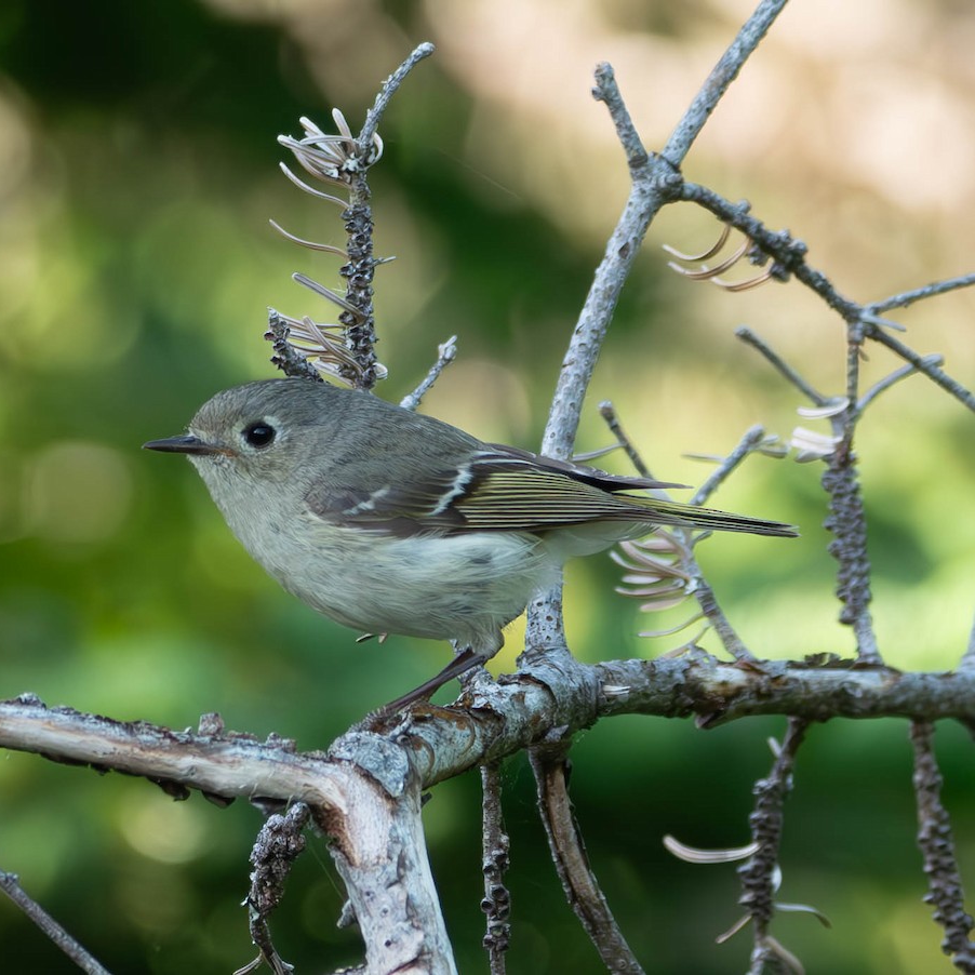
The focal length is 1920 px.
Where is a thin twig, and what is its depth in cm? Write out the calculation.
Location: (390, 92)
Endpoints: (358, 143), (426, 40)
Apparent size = √((426 − 358)² + (143 − 40)²) = 123 px
Real size ≈ 1.7 cm
Distance from the camera = focal length × real size / apparent size = 1920 × 1.7 / 123 = 26.5 cm
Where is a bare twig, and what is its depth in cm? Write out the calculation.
Location: (851, 548)
Endpoints: (838, 448), (866, 663)
Apparent size = √((866 − 838)² + (663 − 448)²) = 217 px
Real size ≈ 3.1 cm
Distance from the camera = focal length × real size / apparent size = 1920 × 3.1 / 217 = 27.4 cm
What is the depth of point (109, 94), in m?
0.417
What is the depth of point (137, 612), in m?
0.366
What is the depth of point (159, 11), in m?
0.417
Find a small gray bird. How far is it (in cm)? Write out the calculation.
Location: (409, 513)
Endpoints: (149, 446), (792, 534)
Apparent size = √((792 − 149)² + (534 − 446)²) = 649 px
Real size ≈ 10.8 cm
Distance from the camera = focal length × real size / apparent size = 1920 × 10.8 / 649 = 32.0 cm
